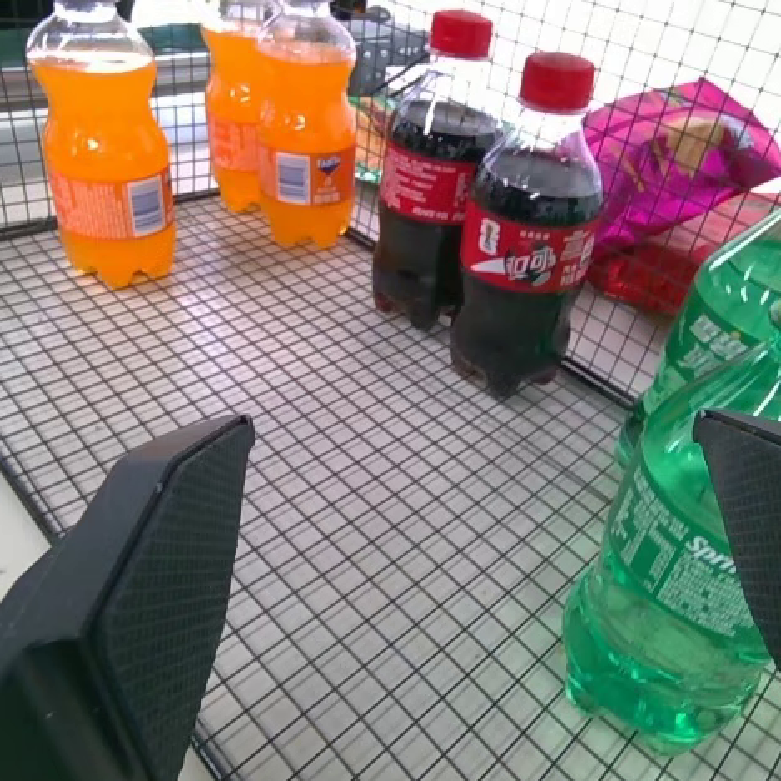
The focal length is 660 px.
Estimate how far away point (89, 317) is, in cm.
36.3
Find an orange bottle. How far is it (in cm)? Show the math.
Pixel: (94, 65)
Opposite edges: (44, 152), (160, 131)
Size in the image = sqrt((160 - 44)^2 + (152 - 131)^2) = 118 px
Physical size ≈ 6.0 cm
Distance from the camera = focal length * physical size / size in the image = 660 * 6.0 / 118 = 33.6 cm
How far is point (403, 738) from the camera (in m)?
0.213
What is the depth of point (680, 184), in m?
0.437
